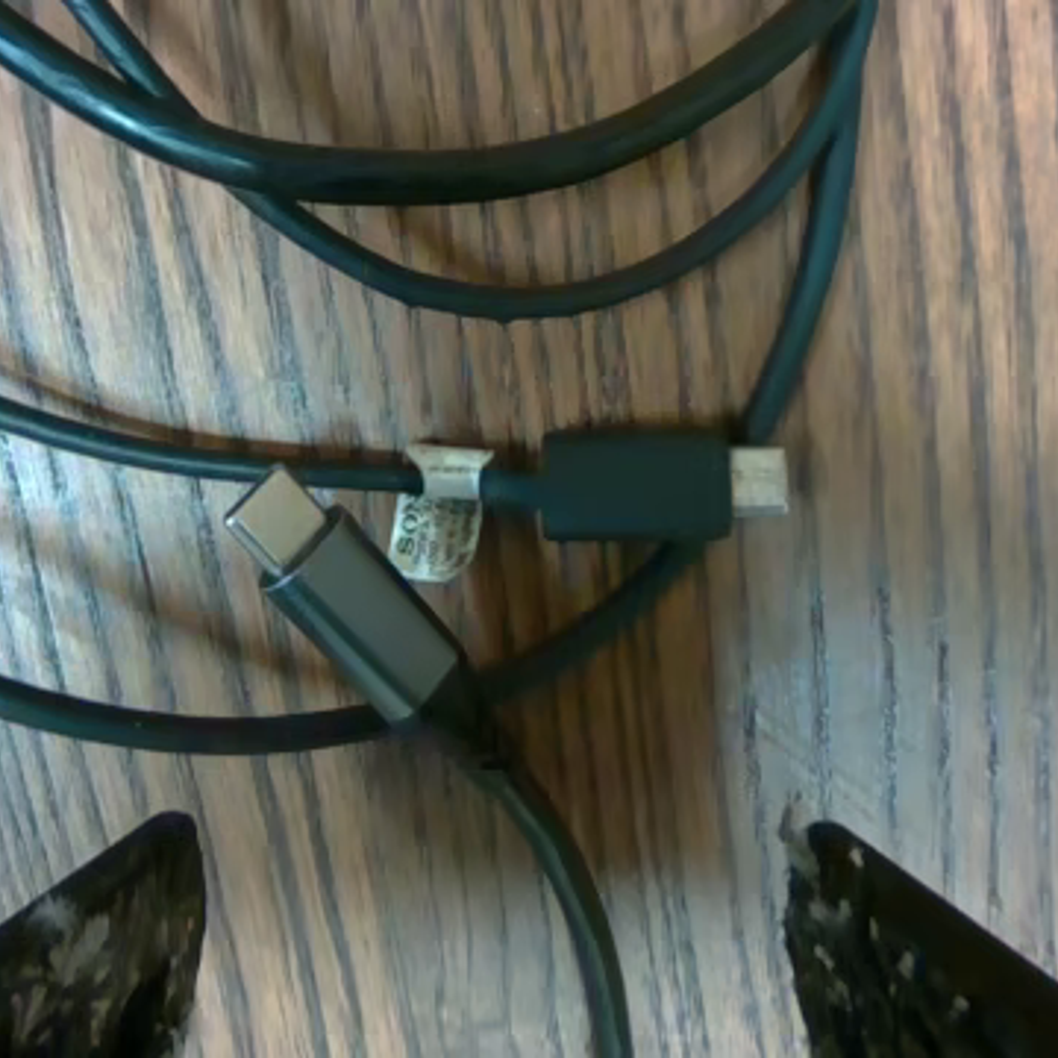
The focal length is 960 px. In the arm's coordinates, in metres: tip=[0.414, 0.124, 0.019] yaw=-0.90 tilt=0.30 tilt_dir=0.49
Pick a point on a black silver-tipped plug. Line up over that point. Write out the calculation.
Black silver-tipped plug: at (668, 480)
Going straight down, the gripper lands at: (487, 776)
Offset right in the image ≈ 0.020 m
Offset up in the image ≈ 0.038 m
Image right, in the arm's axes = (cos(yaw), sin(yaw)) = (cos(-0.90), sin(-0.90)) = (0.622, -0.783)
Image up, in the arm's axes = (-sin(yaw), cos(yaw)) = (0.783, 0.622)
Move = offset right · image right + offset up · image up = 0.020 · (0.622, -0.783) + 0.038 · (0.783, 0.622) = (0.042, 0.008) m
New position = tip + move = (0.414, 0.124) + (0.042, 0.008) = (0.456, 0.132) m
Distance to move = √(0.042² + 0.008²) = 0.043 m
Lined up before the move (within 0.02 m)? 0.043 ≥ 0.02, so no
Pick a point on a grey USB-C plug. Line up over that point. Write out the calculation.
Grey USB-C plug: at (342, 601)
Going straight down, the gripper lands at: (487, 776)
Offset right in the image ≈ -0.017 m
Offset up in the image ≈ 0.024 m
Image right, in the arm's axes = (cos(yaw), sin(yaw)) = (cos(-0.90), sin(-0.90)) = (0.622, -0.783)
Image up, in the arm's axes = (-sin(yaw), cos(yaw)) = (0.783, 0.622)
Move = offset right · image right + offset up · image up = -0.017 · (0.622, -0.783) + 0.024 · (0.783, 0.622) = (0.008, 0.028) m
New position = tip + move = (0.414, 0.124) + (0.008, 0.028) = (0.422, 0.152) m
Distance to move = √(0.008² + 0.028²) = 0.029 m
Lined up before the move (within 0.02 m)? 0.029 ≥ 0.02, so no
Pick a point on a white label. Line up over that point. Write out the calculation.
White label: at (445, 506)
Going straight down, the gripper lands at: (487, 776)
Offset right in the image ≈ -0.005 m
Offset up in the image ≈ 0.034 m
Image right, in the arm's axes = (cos(yaw), sin(yaw)) = (cos(-0.90), sin(-0.90)) = (0.622, -0.783)
Image up, in the arm's axes = (-sin(yaw), cos(yaw)) = (0.783, 0.622)
Move = offset right · image right + offset up · image up = -0.005 · (0.622, -0.783) + 0.034 · (0.783, 0.622) = (0.024, 0.025) m
New position = tip + move = (0.414, 0.124) + (0.024, 0.025) = (0.438, 0.149) m
Distance to move = √(0.024² + 0.025²) = 0.035 m
Lined up before the move (within 0.02 m)? 0.035 ≥ 0.02, so no
